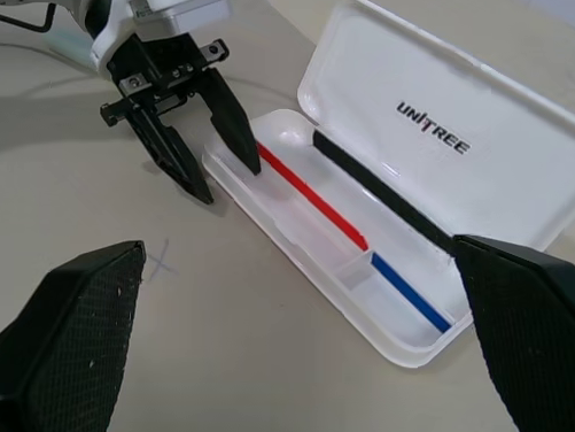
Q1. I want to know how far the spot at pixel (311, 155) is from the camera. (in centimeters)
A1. Depth: 34.3 cm.

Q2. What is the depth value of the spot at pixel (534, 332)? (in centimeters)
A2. Roughly 7.5 cm from the viewpoint.

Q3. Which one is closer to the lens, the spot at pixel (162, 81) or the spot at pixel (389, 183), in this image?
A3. The spot at pixel (162, 81) is closest.

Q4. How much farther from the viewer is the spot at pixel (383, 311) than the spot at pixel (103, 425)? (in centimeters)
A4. That's about 18.2 cm.

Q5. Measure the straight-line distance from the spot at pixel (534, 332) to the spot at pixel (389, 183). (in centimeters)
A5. I get 23.9 cm.

